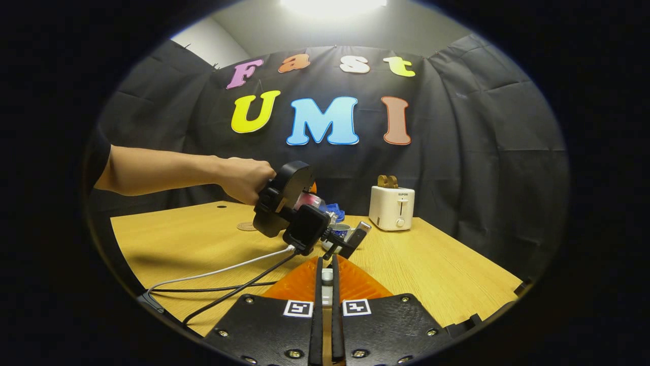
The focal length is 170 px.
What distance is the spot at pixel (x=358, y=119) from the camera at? Roughly 0.74 m.
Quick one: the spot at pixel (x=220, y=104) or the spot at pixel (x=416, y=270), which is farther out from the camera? The spot at pixel (x=220, y=104).
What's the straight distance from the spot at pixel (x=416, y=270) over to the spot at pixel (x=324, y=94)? Roughly 0.93 m.
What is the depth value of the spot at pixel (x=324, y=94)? Roughly 0.75 m.
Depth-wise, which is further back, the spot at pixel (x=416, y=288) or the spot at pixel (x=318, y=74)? The spot at pixel (x=318, y=74).
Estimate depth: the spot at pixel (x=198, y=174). Roughly 0.18 m.
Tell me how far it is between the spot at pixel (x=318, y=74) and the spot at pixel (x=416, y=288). Roughly 1.13 m.
